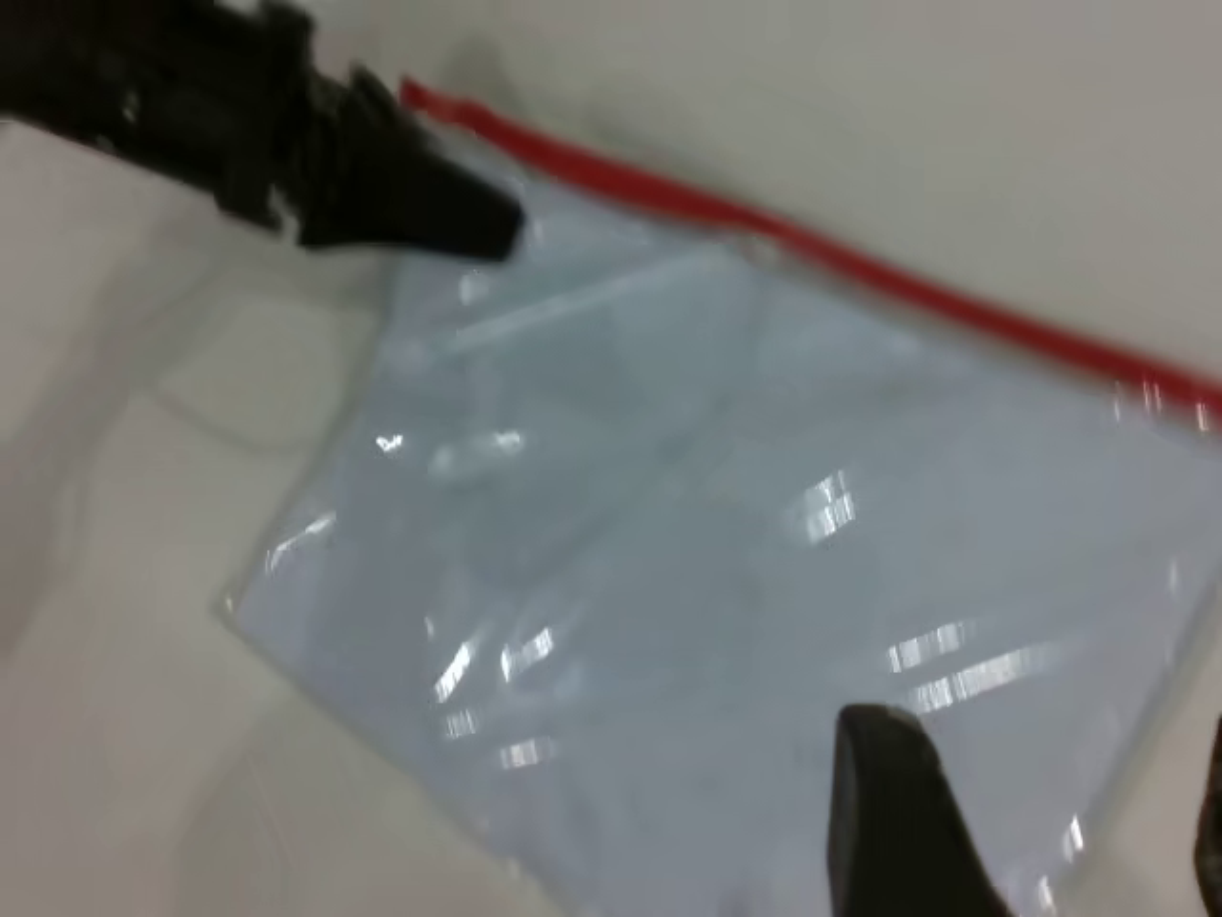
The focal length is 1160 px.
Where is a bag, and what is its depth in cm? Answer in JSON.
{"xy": [724, 516], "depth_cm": 35.7}
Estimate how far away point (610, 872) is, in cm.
33.5
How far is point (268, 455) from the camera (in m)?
0.444
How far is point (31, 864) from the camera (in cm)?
42.5
